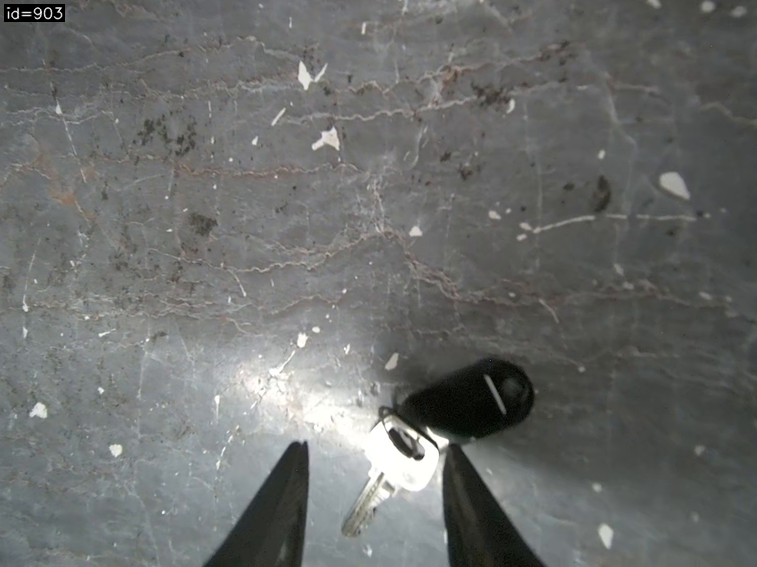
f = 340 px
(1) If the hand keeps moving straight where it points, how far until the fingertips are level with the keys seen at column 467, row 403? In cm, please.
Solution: around 2.3 cm
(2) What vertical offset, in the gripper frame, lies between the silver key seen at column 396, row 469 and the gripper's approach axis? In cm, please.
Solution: down by 3.2 cm
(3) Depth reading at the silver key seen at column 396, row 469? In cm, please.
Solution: around 12.5 cm
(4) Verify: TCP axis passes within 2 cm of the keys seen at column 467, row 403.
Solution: no
